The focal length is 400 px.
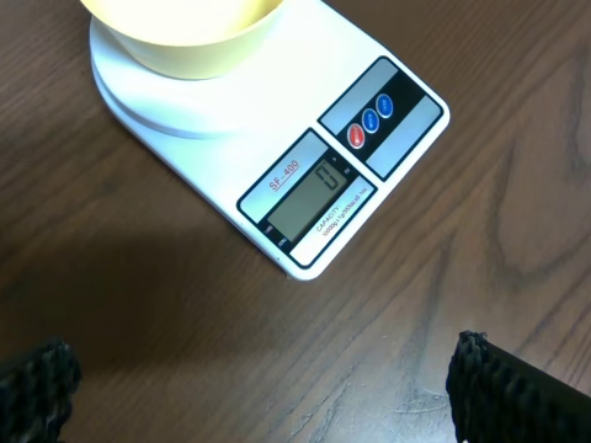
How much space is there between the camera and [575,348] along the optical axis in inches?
9.64

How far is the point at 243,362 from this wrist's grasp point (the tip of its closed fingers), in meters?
0.14

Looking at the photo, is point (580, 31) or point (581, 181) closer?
point (581, 181)

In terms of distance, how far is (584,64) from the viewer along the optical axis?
305 millimetres

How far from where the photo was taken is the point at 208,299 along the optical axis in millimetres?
228

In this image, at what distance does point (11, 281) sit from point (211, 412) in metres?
0.14

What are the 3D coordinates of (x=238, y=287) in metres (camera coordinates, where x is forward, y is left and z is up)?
(0.232, 0.034, -0.038)

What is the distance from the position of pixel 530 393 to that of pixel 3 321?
0.818 ft

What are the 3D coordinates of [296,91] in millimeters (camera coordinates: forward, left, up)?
(245, 0, 79)

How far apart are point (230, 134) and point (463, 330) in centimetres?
17.8

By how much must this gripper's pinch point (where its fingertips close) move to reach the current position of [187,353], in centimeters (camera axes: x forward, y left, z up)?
(12.4, 5.2, -4.0)

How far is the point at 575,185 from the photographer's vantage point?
0.28 meters

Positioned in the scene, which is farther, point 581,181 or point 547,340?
point 581,181

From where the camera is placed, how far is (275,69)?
242mm

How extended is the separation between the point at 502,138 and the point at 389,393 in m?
0.18

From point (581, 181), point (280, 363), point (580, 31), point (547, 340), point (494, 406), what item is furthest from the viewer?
point (580, 31)

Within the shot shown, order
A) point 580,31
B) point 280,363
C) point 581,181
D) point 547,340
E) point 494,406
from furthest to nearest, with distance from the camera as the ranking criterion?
point 580,31
point 581,181
point 547,340
point 280,363
point 494,406

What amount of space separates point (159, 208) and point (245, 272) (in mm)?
66

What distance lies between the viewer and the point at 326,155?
24.1cm

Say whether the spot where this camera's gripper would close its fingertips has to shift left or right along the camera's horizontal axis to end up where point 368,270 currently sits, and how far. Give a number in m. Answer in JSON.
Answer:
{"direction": "right", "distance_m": 0.051}

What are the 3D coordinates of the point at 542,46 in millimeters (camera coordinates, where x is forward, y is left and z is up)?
(306, -181, 130)

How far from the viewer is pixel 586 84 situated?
11.83 inches

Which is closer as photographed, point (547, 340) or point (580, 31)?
point (547, 340)

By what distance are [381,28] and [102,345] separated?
28.1cm

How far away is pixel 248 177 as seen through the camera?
0.23 m

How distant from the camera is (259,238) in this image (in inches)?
8.77

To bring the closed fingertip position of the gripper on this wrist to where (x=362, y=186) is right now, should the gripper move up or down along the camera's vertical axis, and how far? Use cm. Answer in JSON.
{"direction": "up", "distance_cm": 5.5}
